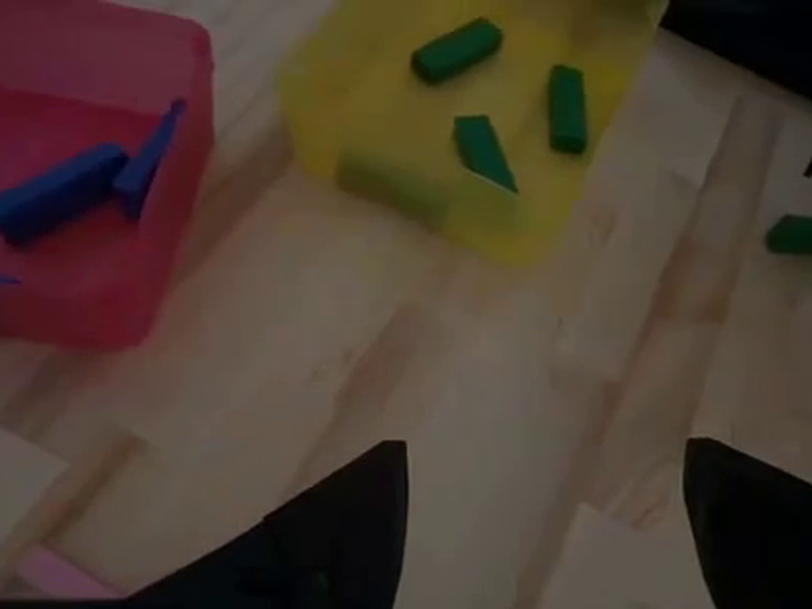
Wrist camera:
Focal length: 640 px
lateral correction for the blue block at (50,199): Left.
TCP lateral offset to the dark green block at (803,236): 0.212 m to the right.
gripper advance to level with the blue block at (50,199): 0.249 m.
the dark green block at (803,236) forward separation from the jaw tips along the tool axis: 0.360 m.
